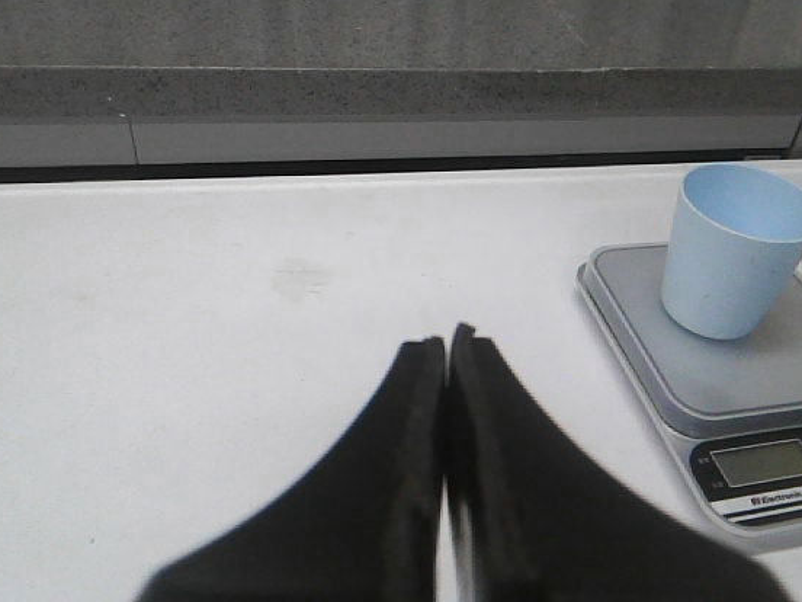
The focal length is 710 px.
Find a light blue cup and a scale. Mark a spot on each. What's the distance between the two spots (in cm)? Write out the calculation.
Light blue cup: at (711, 271), depth ~ 38.6 cm
Scale: at (782, 426), depth ~ 38.6 cm
Difference across the image ~ 9.2 cm
Depth difference = 38.6 - 38.6 = 0.0 cm
Total distance = sqrt(difference across the image**2 + depth difference**2) = sqrt(9.2**2 + 0.0**2) = 9.2 cm
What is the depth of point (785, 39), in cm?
67.3
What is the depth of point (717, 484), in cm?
35.6
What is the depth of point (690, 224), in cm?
38.3
